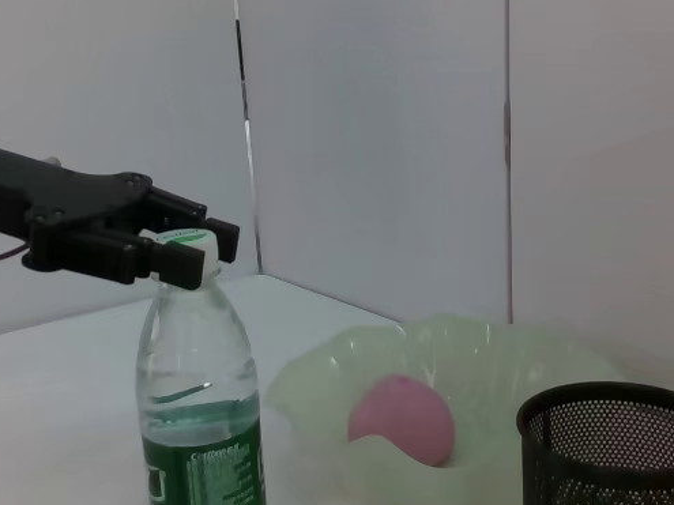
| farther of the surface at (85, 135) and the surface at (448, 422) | The surface at (85, 135). |
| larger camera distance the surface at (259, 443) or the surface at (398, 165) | The surface at (398, 165). |
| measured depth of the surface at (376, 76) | 71 cm. |
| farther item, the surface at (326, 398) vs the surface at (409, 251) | The surface at (409, 251). |
